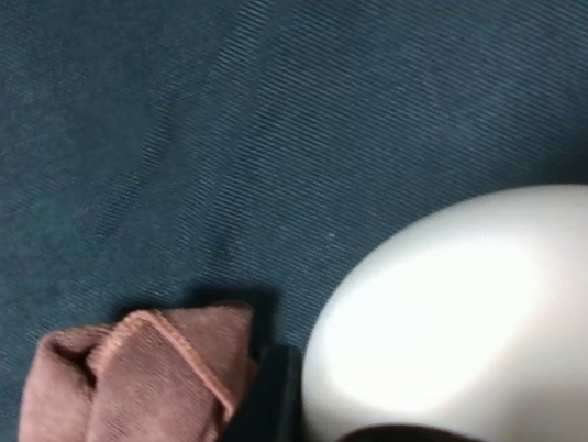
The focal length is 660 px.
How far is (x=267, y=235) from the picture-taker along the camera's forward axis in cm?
27.0

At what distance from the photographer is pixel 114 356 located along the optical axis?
237mm

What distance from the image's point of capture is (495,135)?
10.05 inches

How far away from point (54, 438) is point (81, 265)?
0.071m

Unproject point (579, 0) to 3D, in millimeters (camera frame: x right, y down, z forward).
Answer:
(102, -79, 243)

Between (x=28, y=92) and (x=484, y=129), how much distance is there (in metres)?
0.178

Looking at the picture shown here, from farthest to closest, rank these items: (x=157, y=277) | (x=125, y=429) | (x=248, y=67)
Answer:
1. (x=157, y=277)
2. (x=248, y=67)
3. (x=125, y=429)

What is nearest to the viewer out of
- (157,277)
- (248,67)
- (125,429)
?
(125,429)

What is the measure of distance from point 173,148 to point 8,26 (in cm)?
7.7

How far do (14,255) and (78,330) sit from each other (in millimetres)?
55

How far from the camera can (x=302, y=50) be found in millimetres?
253

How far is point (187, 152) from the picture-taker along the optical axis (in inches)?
10.43

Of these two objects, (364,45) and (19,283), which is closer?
(364,45)

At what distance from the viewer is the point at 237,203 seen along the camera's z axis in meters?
0.268

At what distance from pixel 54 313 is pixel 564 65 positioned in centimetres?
22.6

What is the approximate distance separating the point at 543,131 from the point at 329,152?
81 mm

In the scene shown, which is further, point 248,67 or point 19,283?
point 19,283

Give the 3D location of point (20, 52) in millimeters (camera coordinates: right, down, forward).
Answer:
(-106, -65, 261)

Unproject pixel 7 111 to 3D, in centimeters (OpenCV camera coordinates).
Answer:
(-11.4, -4.3, 26.6)

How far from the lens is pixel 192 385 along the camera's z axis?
23.8 centimetres

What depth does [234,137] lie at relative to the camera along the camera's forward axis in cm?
26.2

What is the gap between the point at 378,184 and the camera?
262 millimetres

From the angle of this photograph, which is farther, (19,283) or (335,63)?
(19,283)
